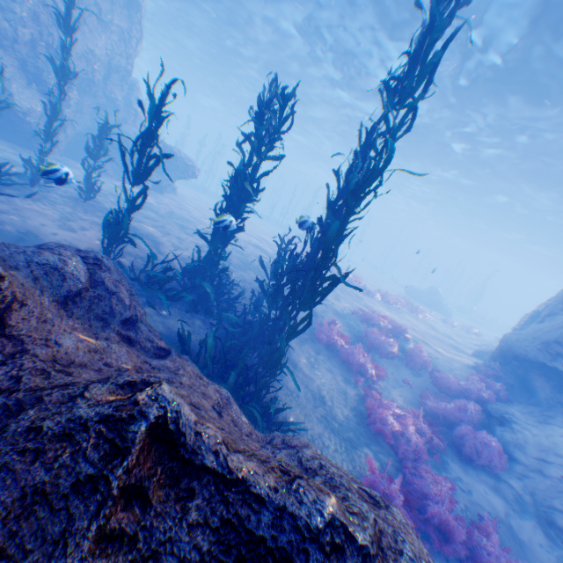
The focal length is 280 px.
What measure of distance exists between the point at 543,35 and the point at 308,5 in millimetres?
11016

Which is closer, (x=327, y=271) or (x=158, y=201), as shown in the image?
(x=327, y=271)

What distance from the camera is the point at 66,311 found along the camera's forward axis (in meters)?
3.03

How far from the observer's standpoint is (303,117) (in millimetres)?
31859

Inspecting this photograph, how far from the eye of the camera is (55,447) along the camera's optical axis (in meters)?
1.55

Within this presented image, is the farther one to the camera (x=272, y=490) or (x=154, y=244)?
(x=154, y=244)

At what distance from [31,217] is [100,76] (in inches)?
533

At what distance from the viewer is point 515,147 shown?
18641 millimetres

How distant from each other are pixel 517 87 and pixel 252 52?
62.5 ft

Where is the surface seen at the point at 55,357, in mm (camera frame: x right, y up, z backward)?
(-1904, -642, -2375)

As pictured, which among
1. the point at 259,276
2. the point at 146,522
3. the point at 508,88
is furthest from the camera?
the point at 508,88

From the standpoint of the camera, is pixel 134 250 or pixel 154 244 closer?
pixel 134 250

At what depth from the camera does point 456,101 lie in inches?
669

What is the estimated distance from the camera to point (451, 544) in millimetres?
5266

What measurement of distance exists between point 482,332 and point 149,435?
3376 centimetres

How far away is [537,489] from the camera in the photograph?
7.05 m

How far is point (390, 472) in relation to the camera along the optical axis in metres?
6.22

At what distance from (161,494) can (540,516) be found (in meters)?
9.47

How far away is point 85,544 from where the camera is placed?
1.32 m

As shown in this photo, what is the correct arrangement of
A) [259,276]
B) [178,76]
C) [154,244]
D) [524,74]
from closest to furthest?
1. [154,244]
2. [259,276]
3. [524,74]
4. [178,76]

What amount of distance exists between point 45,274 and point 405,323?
1528cm

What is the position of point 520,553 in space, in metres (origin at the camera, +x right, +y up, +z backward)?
(5.10, -5.81, -6.01)

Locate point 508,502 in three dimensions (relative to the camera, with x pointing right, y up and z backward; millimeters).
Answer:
(5538, -5388, -6855)
